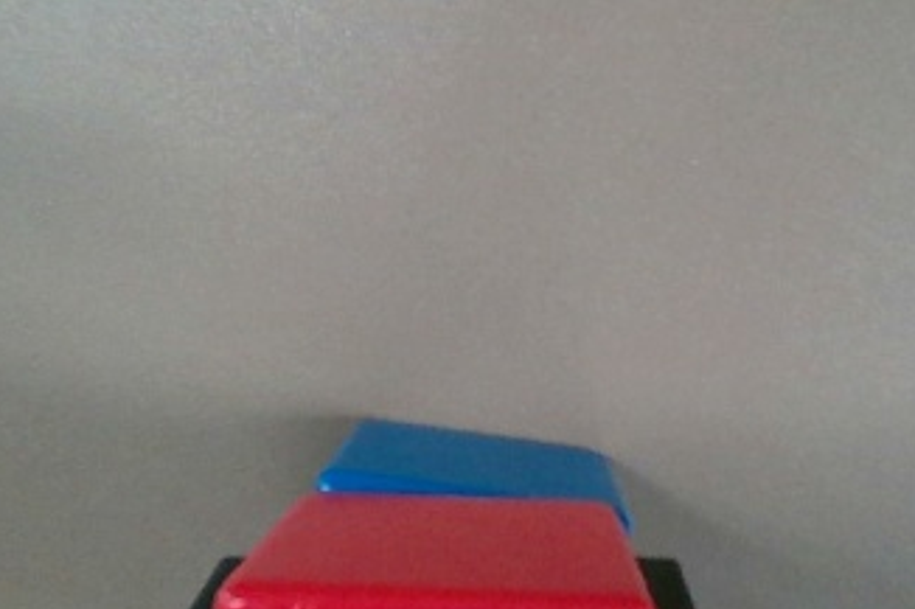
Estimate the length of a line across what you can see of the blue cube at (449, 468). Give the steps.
Physical span ≈ 5.2 cm
Edges: (339, 453), (622, 493)
Span in pixels = √((622 - 339)² + (493 - 453)²) = 286 px
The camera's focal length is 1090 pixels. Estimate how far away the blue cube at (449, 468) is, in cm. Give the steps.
Distance from the camera = focal length × physical span / span in pixels = 1090 × 5.2 / 286 = 19.8 cm
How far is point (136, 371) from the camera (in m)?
0.21
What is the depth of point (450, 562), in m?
0.13
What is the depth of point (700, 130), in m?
0.22
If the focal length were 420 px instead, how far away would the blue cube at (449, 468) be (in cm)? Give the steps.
Distance from the camera = focal length × physical span / span in pixels = 420 × 5.2 / 286 = 7.6 cm
